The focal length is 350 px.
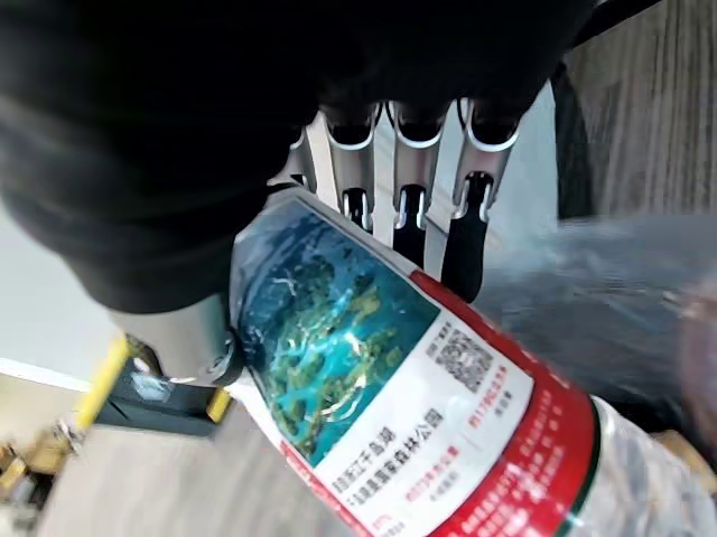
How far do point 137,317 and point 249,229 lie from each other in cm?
3.2

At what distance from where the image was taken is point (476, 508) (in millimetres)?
65

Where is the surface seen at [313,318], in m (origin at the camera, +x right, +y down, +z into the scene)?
(-0.007, 0.007, 0.078)

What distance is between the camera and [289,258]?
83 millimetres

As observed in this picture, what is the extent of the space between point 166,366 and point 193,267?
3.2cm

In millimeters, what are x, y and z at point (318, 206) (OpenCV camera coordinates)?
(-7, -21, 94)

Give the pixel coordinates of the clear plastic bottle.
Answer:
(436, 403)

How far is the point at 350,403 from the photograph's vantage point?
0.235ft

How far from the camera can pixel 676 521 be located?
2.46 inches

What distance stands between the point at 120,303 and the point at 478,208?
0.102 meters

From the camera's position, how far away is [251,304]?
0.085 m

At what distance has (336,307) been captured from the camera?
0.076 meters

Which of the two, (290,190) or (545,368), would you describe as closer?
(545,368)

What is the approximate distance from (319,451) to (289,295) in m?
0.034

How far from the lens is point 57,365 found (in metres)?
1.176

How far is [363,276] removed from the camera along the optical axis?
0.077 m

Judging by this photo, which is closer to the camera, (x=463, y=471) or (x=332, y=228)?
(x=463, y=471)

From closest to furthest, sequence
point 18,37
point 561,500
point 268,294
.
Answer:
point 18,37 < point 561,500 < point 268,294
